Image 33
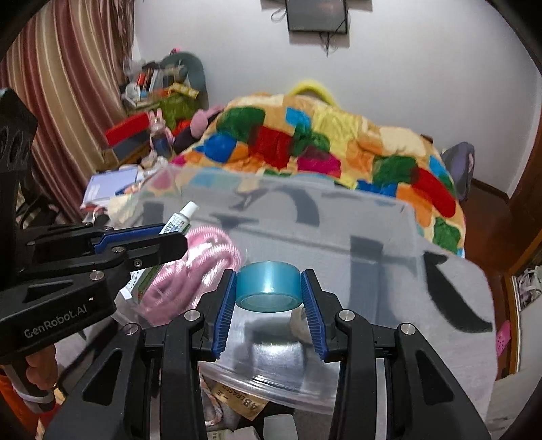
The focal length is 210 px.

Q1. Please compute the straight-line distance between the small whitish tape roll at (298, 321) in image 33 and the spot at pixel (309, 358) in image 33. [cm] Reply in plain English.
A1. ~3.7 centimeters

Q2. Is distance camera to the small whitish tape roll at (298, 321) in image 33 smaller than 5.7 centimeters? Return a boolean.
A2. false

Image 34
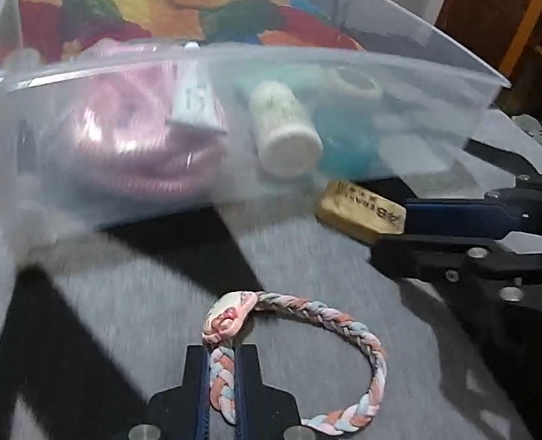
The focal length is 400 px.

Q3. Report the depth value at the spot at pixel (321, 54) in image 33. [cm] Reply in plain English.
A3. 104.6 centimeters from the camera.

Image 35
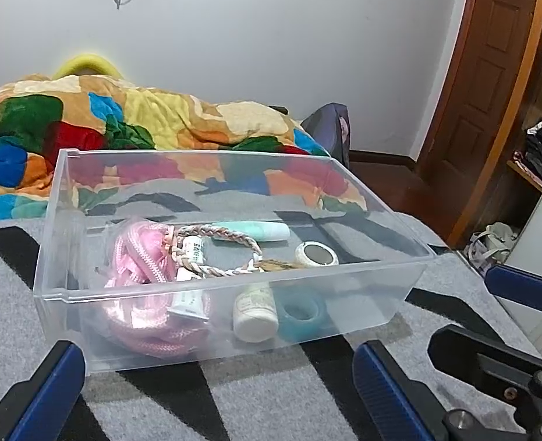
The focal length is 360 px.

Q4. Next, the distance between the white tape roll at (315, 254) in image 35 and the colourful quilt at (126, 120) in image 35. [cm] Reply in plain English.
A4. About 65.5 centimeters.

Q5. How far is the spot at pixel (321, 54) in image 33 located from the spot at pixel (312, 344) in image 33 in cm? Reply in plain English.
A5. My estimate is 158.9 centimeters.

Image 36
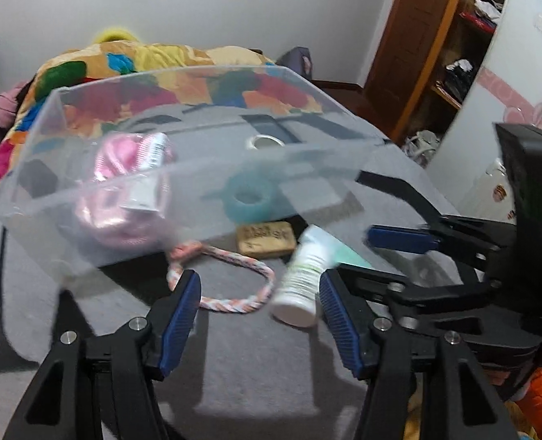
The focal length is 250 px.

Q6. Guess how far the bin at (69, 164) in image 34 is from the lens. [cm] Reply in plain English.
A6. Roughly 11.6 centimeters from the viewpoint.

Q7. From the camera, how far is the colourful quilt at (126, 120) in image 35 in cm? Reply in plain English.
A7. Roughly 76.4 centimeters.

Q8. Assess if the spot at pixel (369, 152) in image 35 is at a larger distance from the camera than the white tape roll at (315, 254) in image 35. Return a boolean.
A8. true

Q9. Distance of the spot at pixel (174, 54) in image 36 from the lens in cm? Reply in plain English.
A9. Estimated at 63.6 centimeters.

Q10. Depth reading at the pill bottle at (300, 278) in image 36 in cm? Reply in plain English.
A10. Maybe 13.8 centimeters.

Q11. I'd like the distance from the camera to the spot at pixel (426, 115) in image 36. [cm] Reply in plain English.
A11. That's 126.7 centimeters.

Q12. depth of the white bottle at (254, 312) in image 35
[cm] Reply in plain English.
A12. Estimated at 19.3 centimeters.

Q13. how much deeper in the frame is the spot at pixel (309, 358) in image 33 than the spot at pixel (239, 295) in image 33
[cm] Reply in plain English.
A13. The spot at pixel (309, 358) in image 33 sits 3.3 centimeters further back.

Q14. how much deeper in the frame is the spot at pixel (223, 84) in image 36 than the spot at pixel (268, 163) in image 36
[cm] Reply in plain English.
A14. Roughly 9.4 centimeters farther from the camera.

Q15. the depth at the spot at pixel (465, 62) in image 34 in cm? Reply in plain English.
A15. Estimated at 21.2 centimeters.

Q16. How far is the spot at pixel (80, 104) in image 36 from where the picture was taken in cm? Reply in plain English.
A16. It's about 16.7 centimeters away.

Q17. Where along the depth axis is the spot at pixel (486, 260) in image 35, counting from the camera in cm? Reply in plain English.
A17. Approximately 137.8 centimeters.

